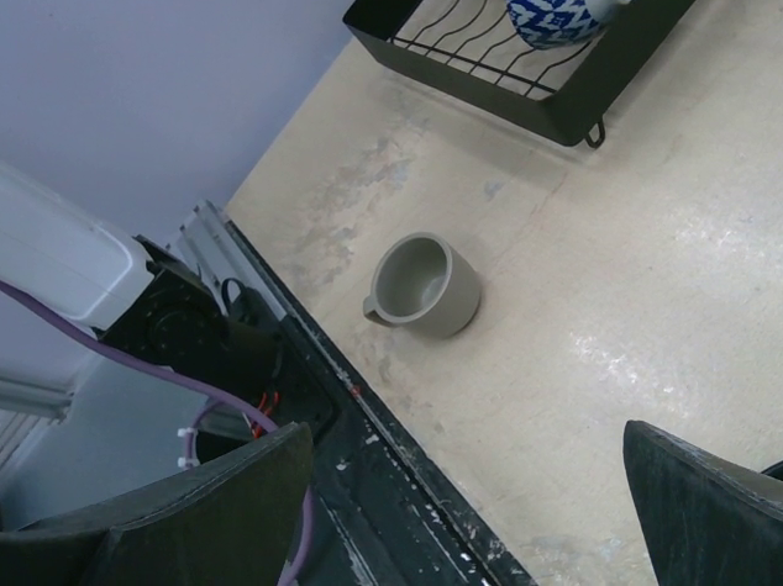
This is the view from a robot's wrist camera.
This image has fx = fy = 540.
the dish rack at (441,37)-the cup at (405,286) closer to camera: The cup.
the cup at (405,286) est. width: 8 cm.
